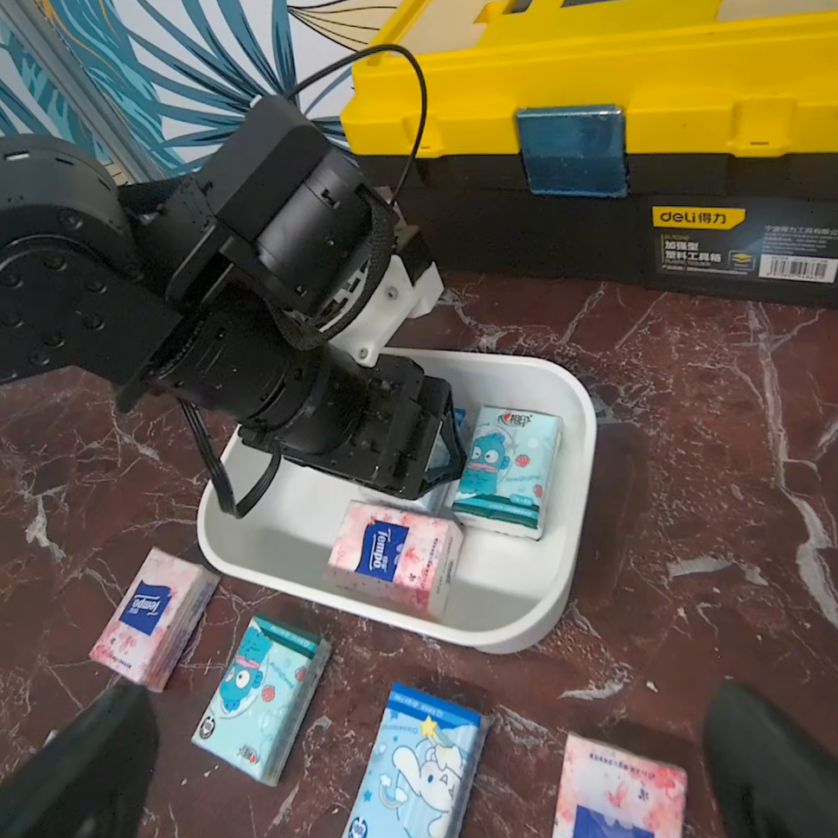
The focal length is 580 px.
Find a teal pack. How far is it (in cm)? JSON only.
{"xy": [502, 468], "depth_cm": 36.7}
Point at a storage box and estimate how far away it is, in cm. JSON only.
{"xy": [507, 632], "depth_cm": 27.8}
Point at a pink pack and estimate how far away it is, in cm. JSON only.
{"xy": [394, 559], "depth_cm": 35.6}
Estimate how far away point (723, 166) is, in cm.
32.6
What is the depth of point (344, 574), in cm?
36.4
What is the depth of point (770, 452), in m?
0.352
